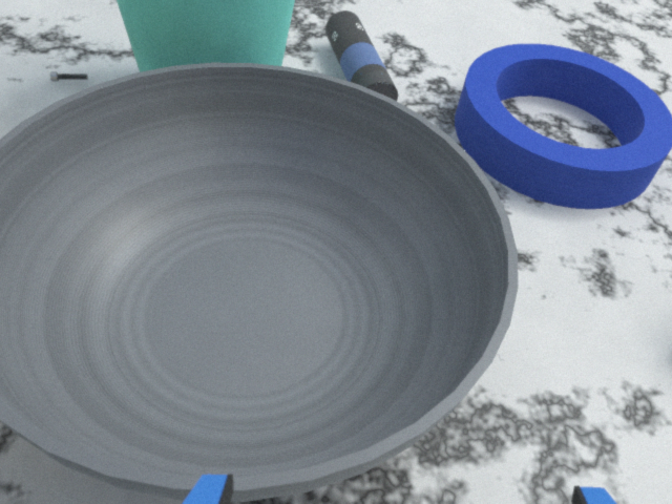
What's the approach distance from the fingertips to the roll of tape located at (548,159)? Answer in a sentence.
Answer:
That'd be 177 millimeters.
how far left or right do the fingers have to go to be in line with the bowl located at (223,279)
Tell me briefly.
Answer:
Something like 62 millimeters to the left.
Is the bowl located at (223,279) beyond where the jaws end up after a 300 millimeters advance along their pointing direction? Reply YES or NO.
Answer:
NO
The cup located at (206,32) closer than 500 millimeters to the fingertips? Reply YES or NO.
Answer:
YES
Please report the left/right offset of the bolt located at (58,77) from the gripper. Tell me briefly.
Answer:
Maybe 159 millimeters to the left.
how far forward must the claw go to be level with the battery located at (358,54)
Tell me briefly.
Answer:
Around 240 millimeters forward.
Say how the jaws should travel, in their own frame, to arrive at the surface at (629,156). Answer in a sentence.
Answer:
Shift 113 millimeters to the right, 28 millimeters up and 187 millimeters forward.
